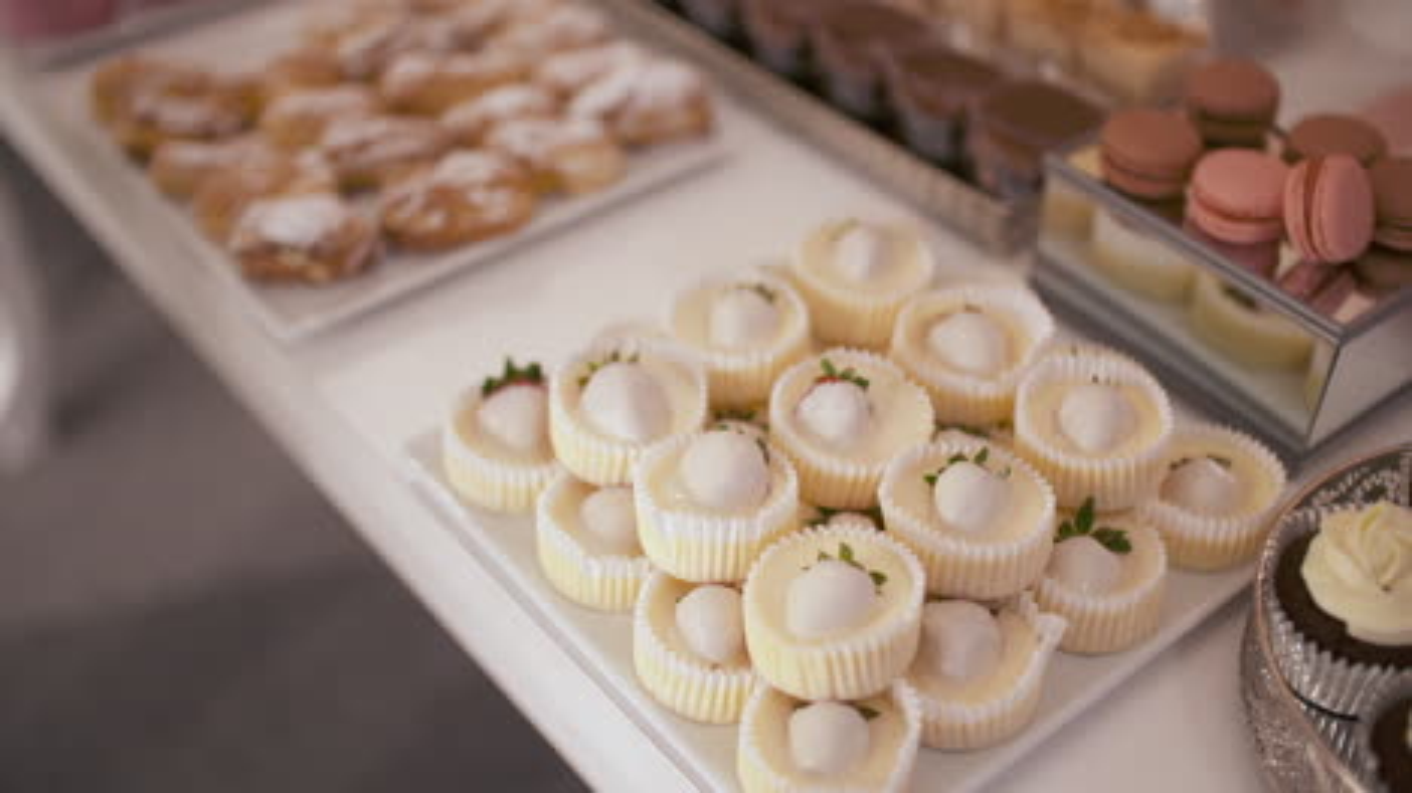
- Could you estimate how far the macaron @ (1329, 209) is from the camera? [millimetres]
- I'd estimate 903 mm.
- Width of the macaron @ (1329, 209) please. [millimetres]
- roughly 43 mm
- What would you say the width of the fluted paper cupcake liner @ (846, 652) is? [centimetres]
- Looks like 6.5 cm.
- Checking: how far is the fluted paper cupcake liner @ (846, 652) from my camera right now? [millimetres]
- Roughly 785 mm.
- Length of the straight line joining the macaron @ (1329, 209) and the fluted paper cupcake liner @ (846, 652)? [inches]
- About 11.3 in apart.
